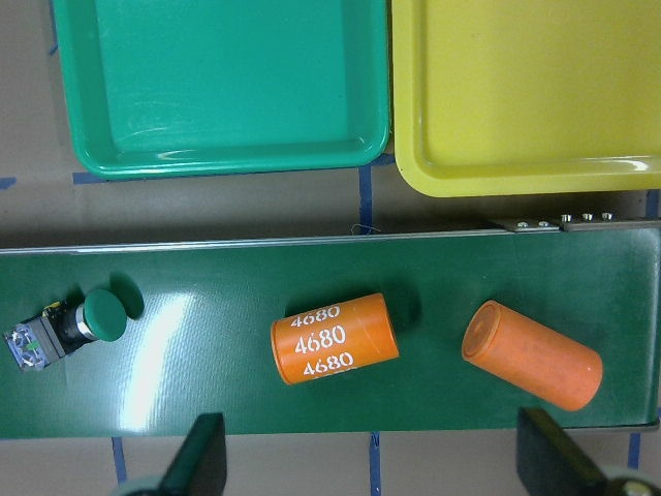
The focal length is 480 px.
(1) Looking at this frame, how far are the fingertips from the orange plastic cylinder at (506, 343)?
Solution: Around 18.3 centimetres.
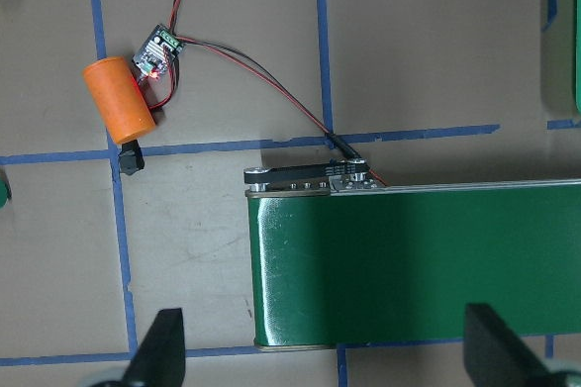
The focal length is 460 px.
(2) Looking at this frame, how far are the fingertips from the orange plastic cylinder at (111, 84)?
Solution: Around 37.5 centimetres.
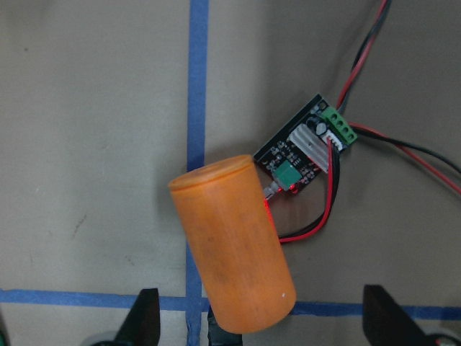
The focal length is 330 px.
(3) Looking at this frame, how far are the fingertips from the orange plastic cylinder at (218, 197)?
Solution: Around 5.0 centimetres.
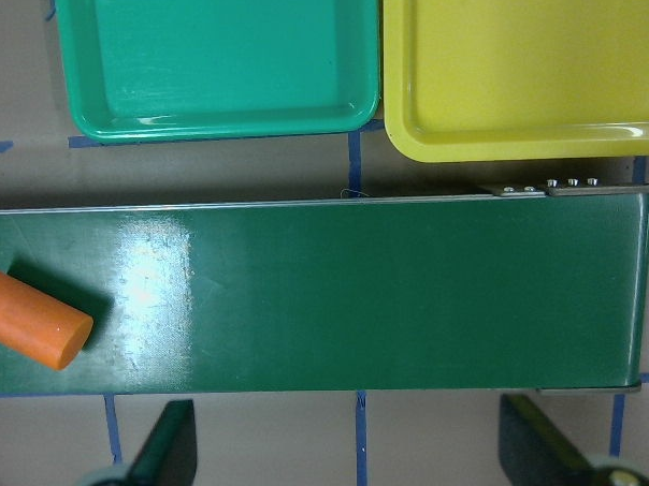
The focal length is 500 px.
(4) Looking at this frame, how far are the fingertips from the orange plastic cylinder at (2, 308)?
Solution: Around 31.5 centimetres.
